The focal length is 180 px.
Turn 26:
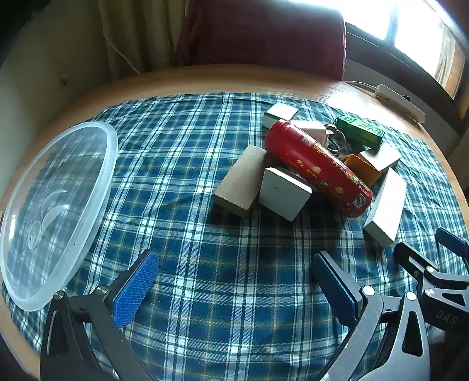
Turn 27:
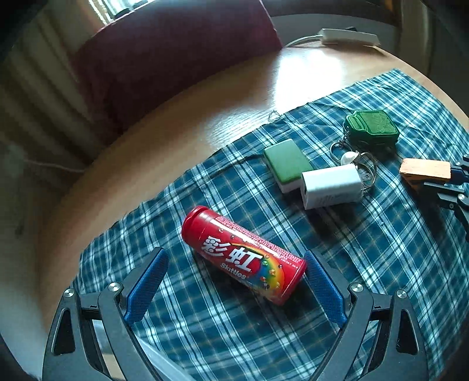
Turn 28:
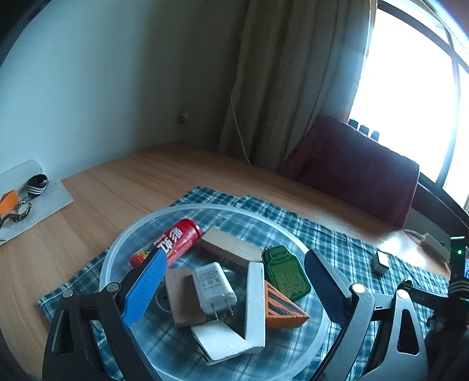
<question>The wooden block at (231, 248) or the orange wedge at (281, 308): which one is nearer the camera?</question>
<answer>Going with the orange wedge.</answer>
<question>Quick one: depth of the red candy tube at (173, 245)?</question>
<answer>18.1 cm, roughly.</answer>
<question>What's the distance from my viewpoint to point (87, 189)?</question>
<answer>It's roughly 26.0 cm from the lens.</answer>
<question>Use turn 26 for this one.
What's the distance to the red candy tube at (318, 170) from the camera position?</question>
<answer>11.5 cm.</answer>
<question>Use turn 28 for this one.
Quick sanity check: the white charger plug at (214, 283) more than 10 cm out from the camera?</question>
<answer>yep</answer>
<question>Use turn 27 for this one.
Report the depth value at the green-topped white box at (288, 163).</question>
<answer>Depth: 14.7 cm.</answer>
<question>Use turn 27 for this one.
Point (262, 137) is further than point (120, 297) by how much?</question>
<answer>12.8 cm more distance.</answer>
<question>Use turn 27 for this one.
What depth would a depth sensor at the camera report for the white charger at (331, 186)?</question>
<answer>Depth: 11.9 cm.</answer>
